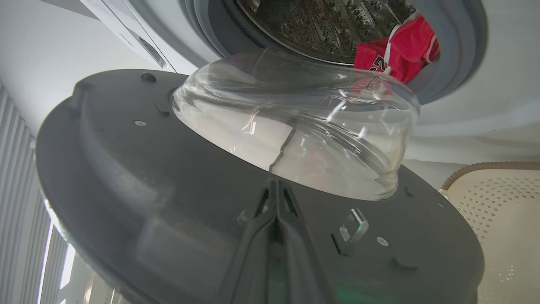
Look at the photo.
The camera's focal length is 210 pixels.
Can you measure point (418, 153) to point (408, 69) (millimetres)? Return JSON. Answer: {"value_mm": 319}
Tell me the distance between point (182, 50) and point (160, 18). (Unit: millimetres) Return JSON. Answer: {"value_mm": 73}
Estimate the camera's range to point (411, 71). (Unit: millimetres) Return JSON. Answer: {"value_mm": 278}
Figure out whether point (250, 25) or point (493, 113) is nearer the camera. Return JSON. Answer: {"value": "point (493, 113)"}
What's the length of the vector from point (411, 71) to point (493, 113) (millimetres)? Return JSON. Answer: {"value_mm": 106}
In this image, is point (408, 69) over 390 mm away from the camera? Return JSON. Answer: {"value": false}
